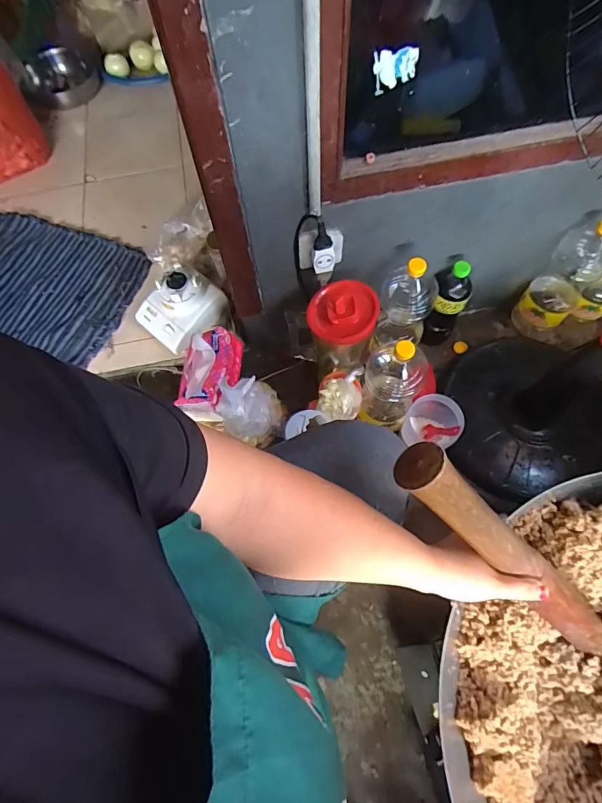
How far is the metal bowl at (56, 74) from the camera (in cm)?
120.6
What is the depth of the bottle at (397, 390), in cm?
78.1
